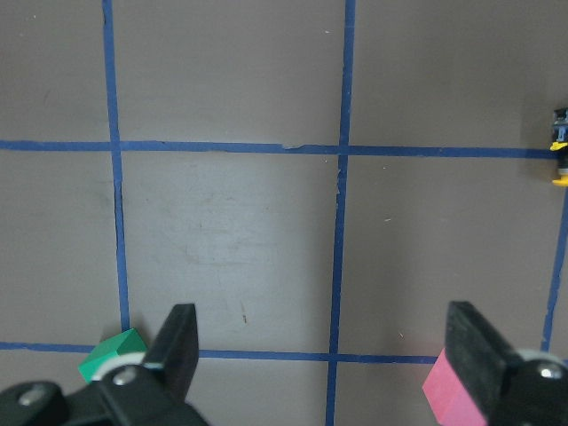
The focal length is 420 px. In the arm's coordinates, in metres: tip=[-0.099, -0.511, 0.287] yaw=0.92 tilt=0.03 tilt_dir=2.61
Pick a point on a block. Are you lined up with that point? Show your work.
Block: pixel (127, 342)
Going straight down, the gripper lands at: (309, 201)
Offset right in the image ≈ -0.202 m
Offset up in the image ≈ -0.151 m
Image right, in the arm's axes = (cos(yaw), sin(yaw)) = (cos(0.92), sin(0.92)) = (0.606, 0.796)
Image up, in the arm's axes = (-sin(yaw), cos(yaw)) = (-0.796, 0.606)
Move = offset right · image right + offset up · image up = -0.202 · (0.606, 0.796) + (-0.151) · (-0.796, 0.606) = (-0.002, -0.252) m
New position = tip + move = (-0.099, -0.511) + (-0.002, -0.252) = (-0.101, -0.763) m
Distance to move = √((-0.002)² + (-0.252)²) = 0.252 m
Lined up (within 0.02 m)? 0.252 ≥ 0.02, so no
